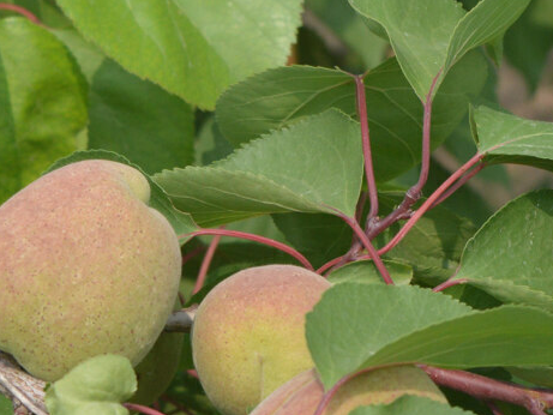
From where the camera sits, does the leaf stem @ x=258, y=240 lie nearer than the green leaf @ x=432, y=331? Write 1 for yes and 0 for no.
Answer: 0
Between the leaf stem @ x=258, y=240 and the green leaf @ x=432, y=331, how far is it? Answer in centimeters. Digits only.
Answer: 10.9
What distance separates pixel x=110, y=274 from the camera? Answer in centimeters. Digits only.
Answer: 33.2
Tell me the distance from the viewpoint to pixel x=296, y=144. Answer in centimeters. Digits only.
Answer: 40.0
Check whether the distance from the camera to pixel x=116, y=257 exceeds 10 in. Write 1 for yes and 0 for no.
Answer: 1
